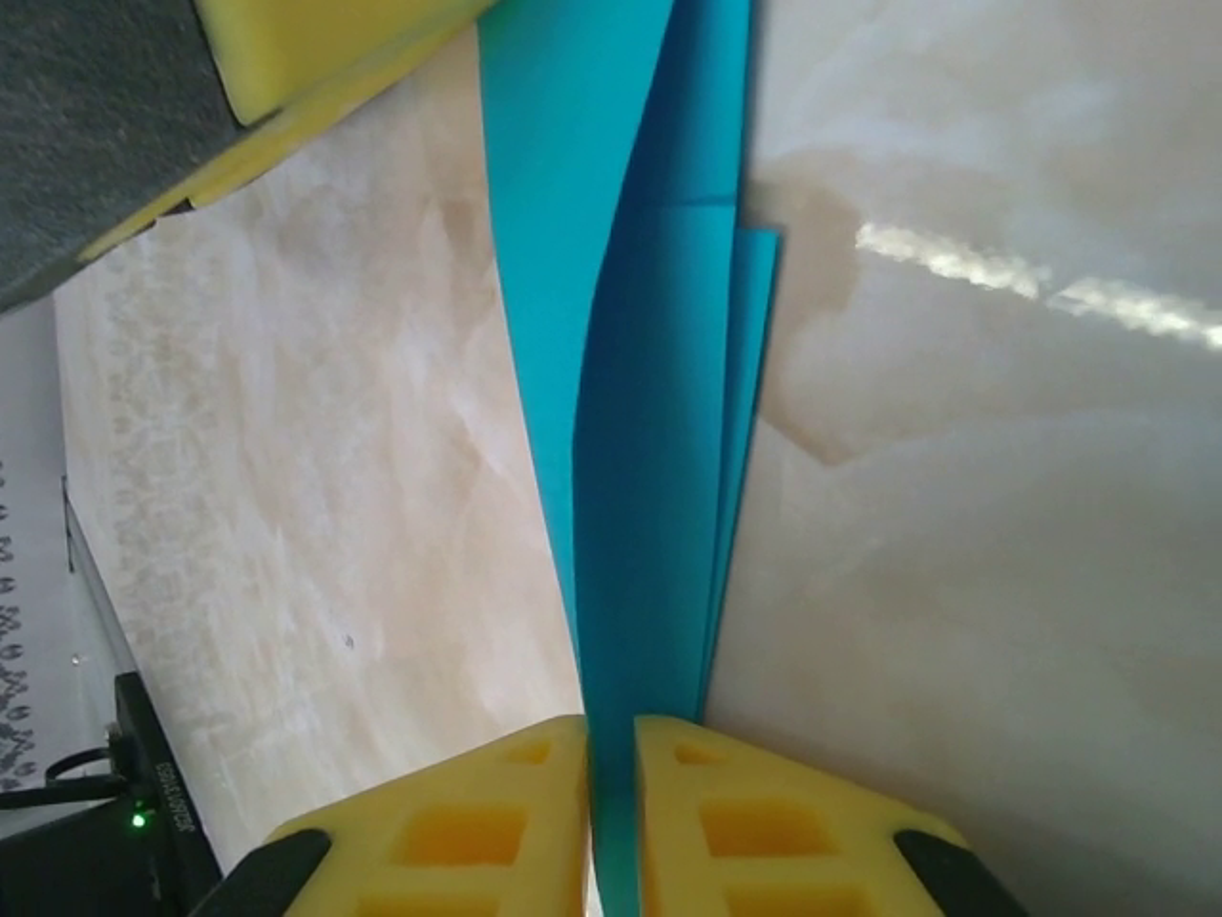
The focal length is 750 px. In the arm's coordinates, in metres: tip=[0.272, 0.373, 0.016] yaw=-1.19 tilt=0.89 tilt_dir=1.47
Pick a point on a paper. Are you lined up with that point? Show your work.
Paper: at (650, 383)
Spot straight below the gripper: (660, 731)
Error right in the image ≈ 0.005 m
Error up in the image ≈ 0.045 m
Image right, in the arm's axes = (cos(yaw), sin(yaw)) = (cos(-1.19), sin(-1.19)) = (0.372, -0.928)
Image up, in the arm's axes = (-sin(yaw), cos(yaw)) = (0.928, 0.372)
Move = error right × image right + error up × image up = 0.005 × (0.372, -0.928) + 0.045 × (0.928, 0.372) = (0.044, 0.012) m
New position = tip + move = (0.272, 0.373) + (0.044, 0.012) = (0.316, 0.385) m
Distance to move = √(0.044² + 0.012²) = 0.046 m
Lined up (within 0.02 m)? 0.046 ≥ 0.02, so no
